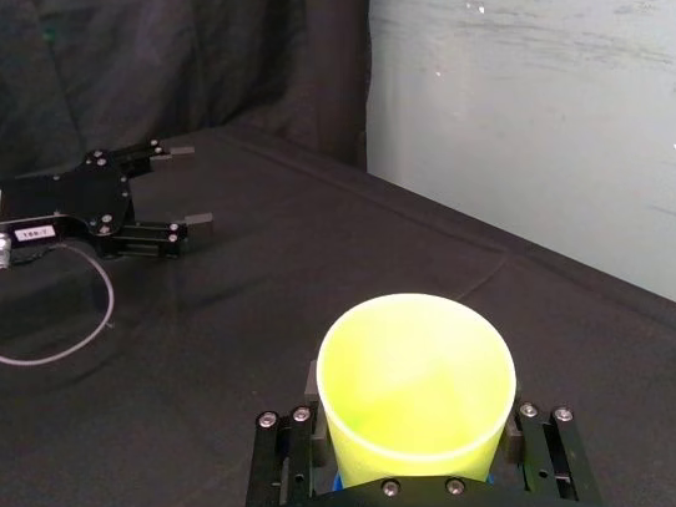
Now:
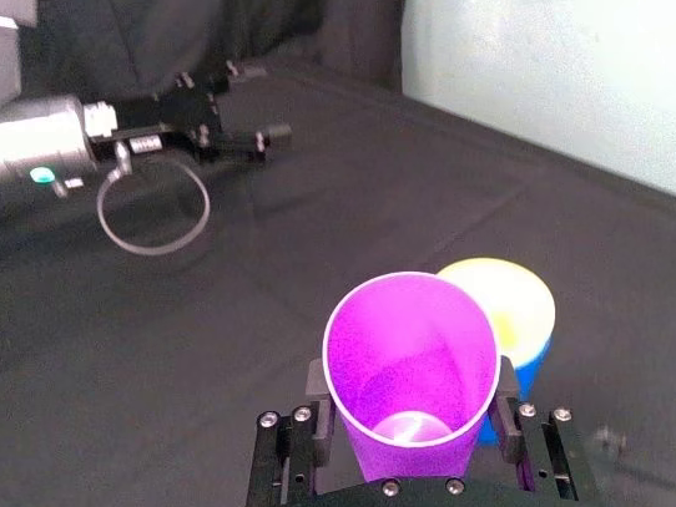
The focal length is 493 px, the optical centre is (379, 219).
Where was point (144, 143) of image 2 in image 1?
[32, 232]
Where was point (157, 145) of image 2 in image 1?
[50, 234]
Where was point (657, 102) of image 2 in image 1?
[629, 184]
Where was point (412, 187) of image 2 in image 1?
[363, 277]
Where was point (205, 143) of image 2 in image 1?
[105, 234]
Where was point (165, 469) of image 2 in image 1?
out of view
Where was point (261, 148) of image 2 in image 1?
[173, 240]
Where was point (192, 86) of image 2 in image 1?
[104, 166]
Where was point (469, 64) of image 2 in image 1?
[437, 139]
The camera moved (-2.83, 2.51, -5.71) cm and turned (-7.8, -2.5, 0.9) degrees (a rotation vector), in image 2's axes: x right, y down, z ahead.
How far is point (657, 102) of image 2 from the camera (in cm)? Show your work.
Same point in image 1: (629, 184)
Lens distortion: small
With the camera's turn undone = (629, 184) rotated by (7.8, 2.5, -0.9) degrees = (661, 109)
Parallax in y = 109 - 102 = 7 px, too small to triangulate
Estimated depth ≈ 69.9 cm
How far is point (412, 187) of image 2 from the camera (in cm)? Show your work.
Same point in image 1: (363, 277)
Lens distortion: small
With the camera's turn undone = (363, 277) rotated by (7.8, 2.5, -0.9) degrees = (385, 210)
Parallax in x = 385 - 412 = -27 px
Pixels from centre = 385 - 379 = 6 px
Depth = (focal length × move right - pixels from centre × move ahead) / parallax = (493 × (-2.83) - 6 × (-5.71)) / (-27) = (-1395.19 - (-34.26)) / (-27) = -1360.93 / (-27) = 50.4 cm
